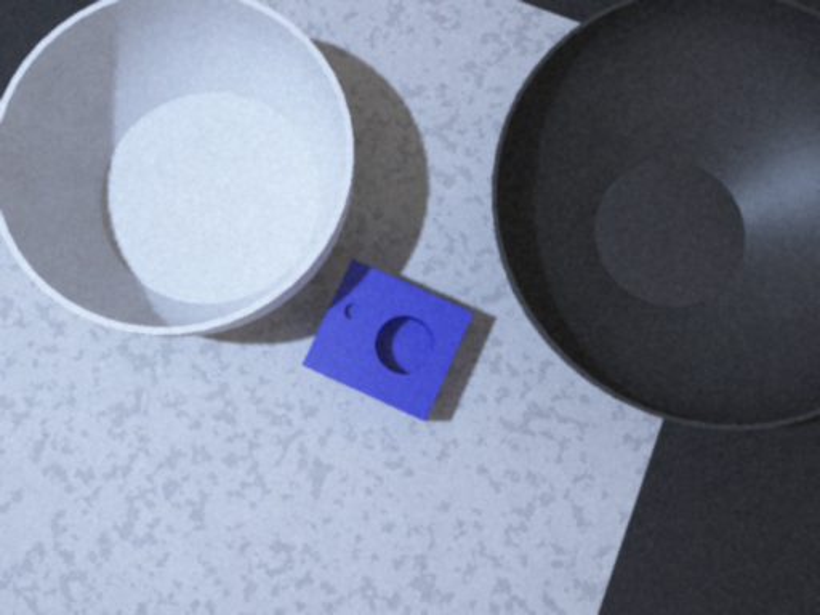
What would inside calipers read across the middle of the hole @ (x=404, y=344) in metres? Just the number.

0.034

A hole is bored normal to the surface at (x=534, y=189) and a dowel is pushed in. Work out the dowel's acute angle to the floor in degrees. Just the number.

50

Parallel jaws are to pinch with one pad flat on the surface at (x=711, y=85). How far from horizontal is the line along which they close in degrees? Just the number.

51

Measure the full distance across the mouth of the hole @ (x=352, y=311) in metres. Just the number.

0.010

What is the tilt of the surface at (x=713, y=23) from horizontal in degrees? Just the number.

61

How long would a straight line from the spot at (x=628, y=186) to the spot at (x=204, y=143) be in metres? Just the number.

0.268

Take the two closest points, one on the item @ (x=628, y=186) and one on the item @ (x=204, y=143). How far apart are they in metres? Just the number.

0.073

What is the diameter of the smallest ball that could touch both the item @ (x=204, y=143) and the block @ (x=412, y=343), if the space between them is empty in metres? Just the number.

0.014

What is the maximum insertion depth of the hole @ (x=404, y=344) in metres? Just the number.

0.019

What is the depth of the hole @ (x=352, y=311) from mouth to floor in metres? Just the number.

0.004

